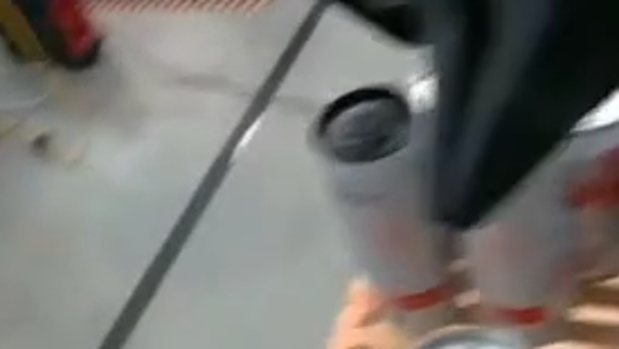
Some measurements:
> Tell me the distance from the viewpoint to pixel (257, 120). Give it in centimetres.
The range from the camera to pixel (257, 120) is 236.3 cm.
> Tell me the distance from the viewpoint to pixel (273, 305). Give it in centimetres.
The range from the camera to pixel (273, 305) is 179.9 cm.
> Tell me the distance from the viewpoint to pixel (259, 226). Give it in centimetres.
The range from the camera to pixel (259, 226) is 201.7 cm.
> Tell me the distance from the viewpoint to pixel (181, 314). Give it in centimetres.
The range from the camera to pixel (181, 314) is 187.1 cm.
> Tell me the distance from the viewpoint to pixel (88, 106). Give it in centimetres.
The range from the camera to pixel (88, 106) is 273.1 cm.
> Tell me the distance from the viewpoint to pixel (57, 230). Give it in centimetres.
The range from the camera to pixel (57, 230) is 226.9 cm.
